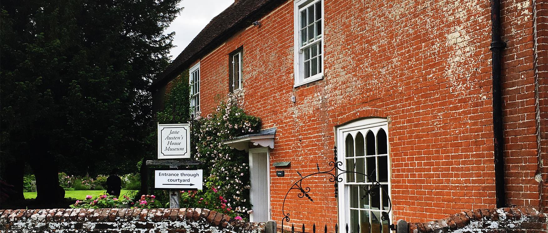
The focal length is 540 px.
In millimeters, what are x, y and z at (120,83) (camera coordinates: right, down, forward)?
(-5732, -1253, 20172)

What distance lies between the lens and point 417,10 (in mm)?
8148

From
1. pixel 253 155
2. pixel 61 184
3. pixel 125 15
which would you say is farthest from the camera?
pixel 61 184

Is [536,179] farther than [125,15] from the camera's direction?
No

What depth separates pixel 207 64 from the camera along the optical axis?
1673cm

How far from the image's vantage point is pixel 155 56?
2389 centimetres

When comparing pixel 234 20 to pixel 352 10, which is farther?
pixel 234 20

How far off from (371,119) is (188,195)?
3.61 m

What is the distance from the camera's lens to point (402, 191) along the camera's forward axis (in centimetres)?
835

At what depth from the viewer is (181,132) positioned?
7.97 meters

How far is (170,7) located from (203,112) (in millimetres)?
9056

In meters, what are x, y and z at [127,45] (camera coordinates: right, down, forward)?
(-5.74, -2.78, 21.09)

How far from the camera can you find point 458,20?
735cm

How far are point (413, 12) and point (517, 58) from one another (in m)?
2.11

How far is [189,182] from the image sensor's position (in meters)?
7.52

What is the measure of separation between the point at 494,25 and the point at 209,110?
10.7 metres

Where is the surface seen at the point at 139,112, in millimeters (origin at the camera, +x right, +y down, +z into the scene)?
(-5776, -175, 23219)

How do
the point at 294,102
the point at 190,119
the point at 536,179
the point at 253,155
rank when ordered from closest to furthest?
the point at 536,179, the point at 294,102, the point at 253,155, the point at 190,119

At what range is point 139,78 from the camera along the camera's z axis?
917 inches

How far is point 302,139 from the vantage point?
11117 millimetres

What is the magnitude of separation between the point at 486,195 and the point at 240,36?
29.2 ft

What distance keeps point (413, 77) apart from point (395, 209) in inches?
82.6

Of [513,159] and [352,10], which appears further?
[352,10]
